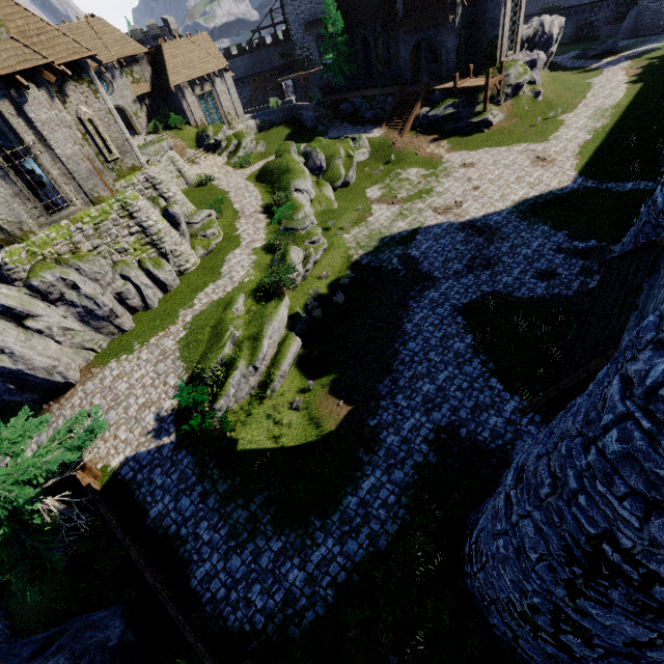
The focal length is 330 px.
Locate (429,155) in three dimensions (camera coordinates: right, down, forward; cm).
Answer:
(910, -1659, 3114)

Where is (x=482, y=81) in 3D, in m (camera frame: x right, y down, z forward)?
(14.10, -23.41, 31.02)

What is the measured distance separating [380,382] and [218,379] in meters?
7.08

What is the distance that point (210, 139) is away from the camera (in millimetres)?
33562

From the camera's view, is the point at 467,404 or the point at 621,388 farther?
the point at 467,404

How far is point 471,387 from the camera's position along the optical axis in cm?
1376

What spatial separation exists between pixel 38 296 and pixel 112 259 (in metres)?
3.89

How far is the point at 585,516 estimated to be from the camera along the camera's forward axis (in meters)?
4.15

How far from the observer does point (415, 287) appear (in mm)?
18984

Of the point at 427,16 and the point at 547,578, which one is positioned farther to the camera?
the point at 427,16

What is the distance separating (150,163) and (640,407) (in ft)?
106

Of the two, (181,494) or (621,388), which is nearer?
(621,388)

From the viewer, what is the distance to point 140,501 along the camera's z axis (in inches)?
490

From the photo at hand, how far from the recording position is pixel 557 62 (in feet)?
142

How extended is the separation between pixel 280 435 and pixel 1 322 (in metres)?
13.8

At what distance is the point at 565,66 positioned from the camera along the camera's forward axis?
42.2 metres

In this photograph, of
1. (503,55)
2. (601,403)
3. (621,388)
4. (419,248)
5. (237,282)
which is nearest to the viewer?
(621,388)

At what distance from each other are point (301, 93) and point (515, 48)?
34.7 meters

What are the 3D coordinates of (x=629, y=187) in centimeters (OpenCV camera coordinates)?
(1897, -924, 2119)

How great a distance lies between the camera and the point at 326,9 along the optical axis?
36656 millimetres

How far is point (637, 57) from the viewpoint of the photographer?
127 feet

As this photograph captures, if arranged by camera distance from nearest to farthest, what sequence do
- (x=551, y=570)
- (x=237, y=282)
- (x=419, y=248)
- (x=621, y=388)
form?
1. (x=621, y=388)
2. (x=551, y=570)
3. (x=237, y=282)
4. (x=419, y=248)

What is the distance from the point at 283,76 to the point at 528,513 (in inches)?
2732
